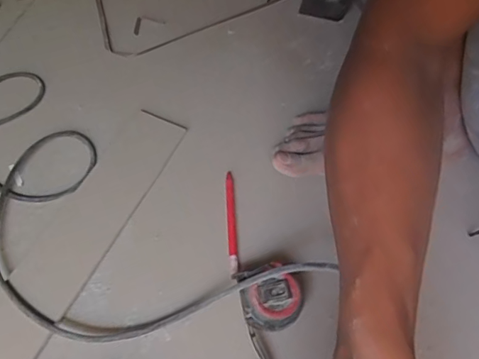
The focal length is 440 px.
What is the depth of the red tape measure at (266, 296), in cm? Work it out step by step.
Edges: (263, 265), (282, 329)
Physical size across the view ≈ 6.9 cm
Size in the image = √((282 - 263)² + (329 - 265)²) = 67 px
Depth = focal length · physical size / size in the image = 440 · 6.9 / 67 = 45.3 cm
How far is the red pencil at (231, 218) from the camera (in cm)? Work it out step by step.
Edges: (228, 171), (234, 276)
Physical size across the view ≈ 12.4 cm
Size in the image = √((234 - 228)² + (276 - 171)²) = 105 px
Depth = focal length · physical size / size in the image = 440 · 12.4 / 105 = 52.0 cm
